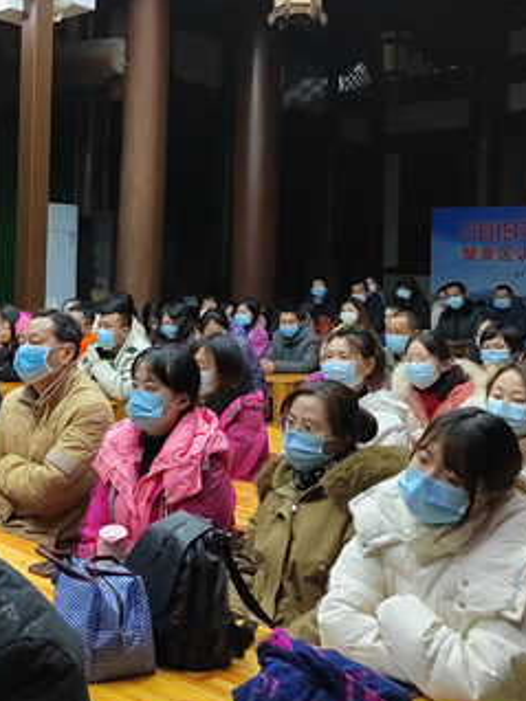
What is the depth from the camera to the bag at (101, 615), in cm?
179.0
